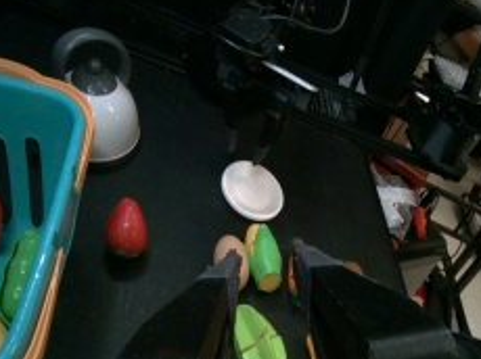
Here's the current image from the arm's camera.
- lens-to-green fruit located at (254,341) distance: 336 millimeters
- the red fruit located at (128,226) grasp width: 44 millimeters
